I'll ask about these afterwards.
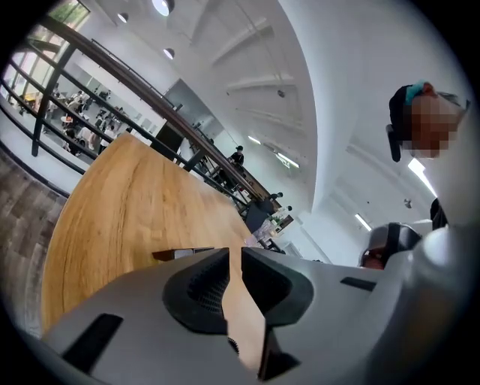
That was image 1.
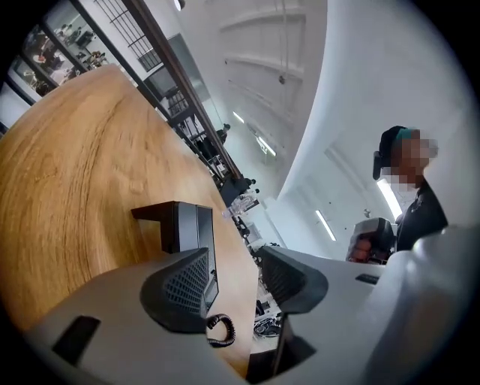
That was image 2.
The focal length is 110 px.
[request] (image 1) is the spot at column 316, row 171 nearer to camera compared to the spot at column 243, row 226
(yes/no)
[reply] No
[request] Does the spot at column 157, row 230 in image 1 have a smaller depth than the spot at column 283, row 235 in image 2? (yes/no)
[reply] Yes
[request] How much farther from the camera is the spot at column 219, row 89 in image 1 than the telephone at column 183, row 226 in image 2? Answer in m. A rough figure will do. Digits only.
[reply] 4.2
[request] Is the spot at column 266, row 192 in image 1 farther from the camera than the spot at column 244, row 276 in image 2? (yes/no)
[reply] Yes
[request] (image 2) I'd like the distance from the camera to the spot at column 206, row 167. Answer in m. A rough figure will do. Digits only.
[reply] 1.0
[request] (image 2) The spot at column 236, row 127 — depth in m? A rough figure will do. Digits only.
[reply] 5.4
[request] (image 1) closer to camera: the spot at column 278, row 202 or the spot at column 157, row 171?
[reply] spot at column 157, row 171
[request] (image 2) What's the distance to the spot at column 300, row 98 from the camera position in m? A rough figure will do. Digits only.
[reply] 1.0
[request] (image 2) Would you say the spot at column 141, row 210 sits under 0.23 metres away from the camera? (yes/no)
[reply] Yes
